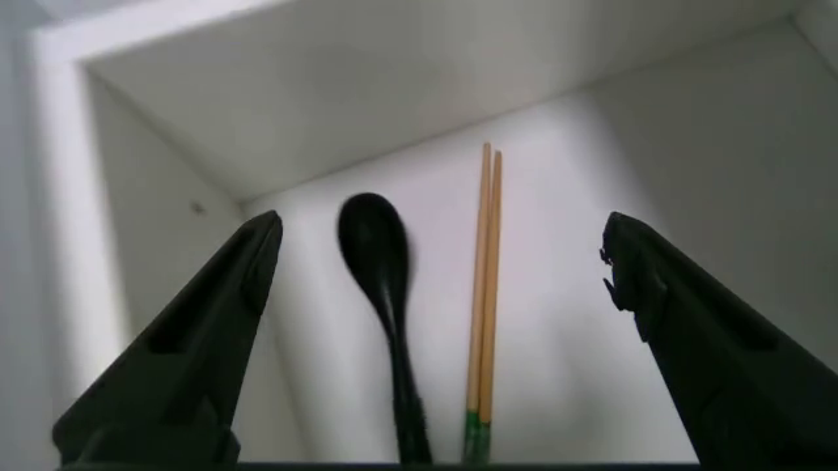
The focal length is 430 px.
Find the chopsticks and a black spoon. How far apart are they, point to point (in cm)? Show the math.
Chopsticks: pixel (485, 301), depth: about 23.4 cm
Black spoon: pixel (379, 262), depth: about 22.5 cm
Difference in the image plane: about 6.1 cm
Depth difference = 23.4 - 22.5 = 0.9 cm
Distance = sqrt(difference in the image plane^2 + depth difference^2) = sqrt(6.1^2 + 0.9^2) = 6.2 cm
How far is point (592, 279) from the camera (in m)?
0.239
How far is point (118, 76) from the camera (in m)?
0.155
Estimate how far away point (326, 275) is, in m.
0.244
